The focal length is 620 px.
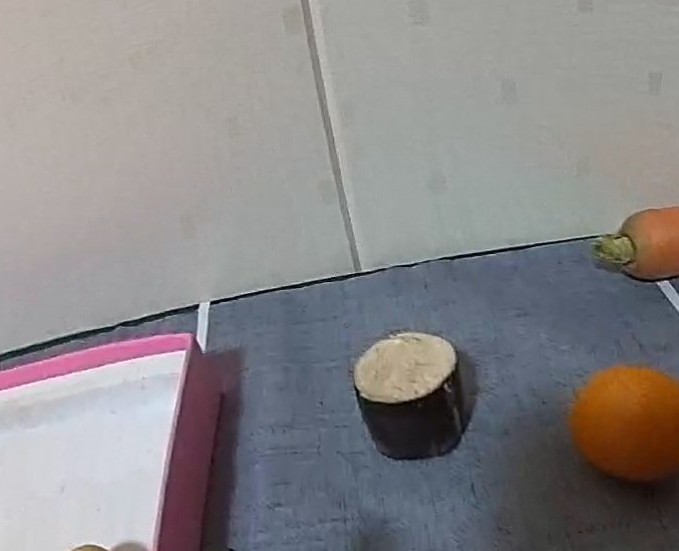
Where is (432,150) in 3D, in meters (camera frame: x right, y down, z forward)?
(0.036, -0.051, 0.245)

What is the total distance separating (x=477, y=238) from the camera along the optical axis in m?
0.267

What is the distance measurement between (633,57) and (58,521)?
0.935 ft

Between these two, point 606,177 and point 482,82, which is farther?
point 606,177

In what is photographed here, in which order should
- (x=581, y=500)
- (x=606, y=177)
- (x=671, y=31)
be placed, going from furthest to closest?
(x=606, y=177) > (x=671, y=31) > (x=581, y=500)

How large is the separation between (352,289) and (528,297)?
77mm

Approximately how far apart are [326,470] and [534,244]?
5.68 inches

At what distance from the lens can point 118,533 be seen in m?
0.190

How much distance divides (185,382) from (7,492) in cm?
10.6

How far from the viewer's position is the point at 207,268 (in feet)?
0.907

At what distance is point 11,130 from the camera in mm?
234

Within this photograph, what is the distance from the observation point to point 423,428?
0.593ft

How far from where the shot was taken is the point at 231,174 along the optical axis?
25.1 cm

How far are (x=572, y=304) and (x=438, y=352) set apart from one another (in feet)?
0.245

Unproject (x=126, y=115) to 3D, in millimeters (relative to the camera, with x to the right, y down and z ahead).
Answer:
(-89, -66, 234)

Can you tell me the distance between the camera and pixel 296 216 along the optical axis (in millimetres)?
263

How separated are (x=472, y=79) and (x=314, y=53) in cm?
6.1

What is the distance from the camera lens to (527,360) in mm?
212

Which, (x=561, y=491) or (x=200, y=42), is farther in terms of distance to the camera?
(x=200, y=42)

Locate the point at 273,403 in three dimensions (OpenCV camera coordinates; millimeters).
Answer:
(-25, 46, 223)

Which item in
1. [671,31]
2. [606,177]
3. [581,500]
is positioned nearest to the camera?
[581,500]

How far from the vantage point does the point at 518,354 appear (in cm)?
21.5

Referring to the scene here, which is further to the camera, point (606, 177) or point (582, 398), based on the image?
point (606, 177)
